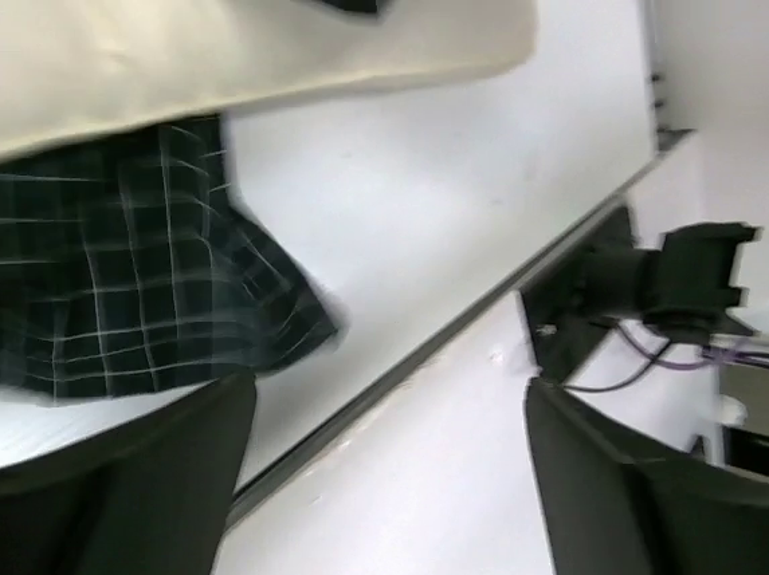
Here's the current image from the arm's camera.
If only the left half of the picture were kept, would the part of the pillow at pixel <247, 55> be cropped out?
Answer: No
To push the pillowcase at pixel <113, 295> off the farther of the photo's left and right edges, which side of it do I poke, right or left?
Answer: Left
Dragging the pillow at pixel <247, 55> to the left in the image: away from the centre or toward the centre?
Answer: Away from the centre
